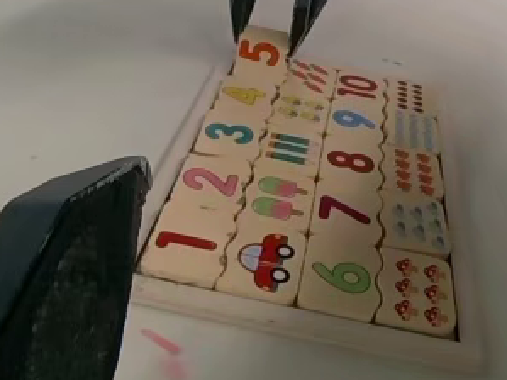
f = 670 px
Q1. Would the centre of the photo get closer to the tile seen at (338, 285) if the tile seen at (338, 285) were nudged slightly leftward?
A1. yes

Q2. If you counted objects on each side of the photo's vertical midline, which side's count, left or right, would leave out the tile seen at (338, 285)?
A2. left

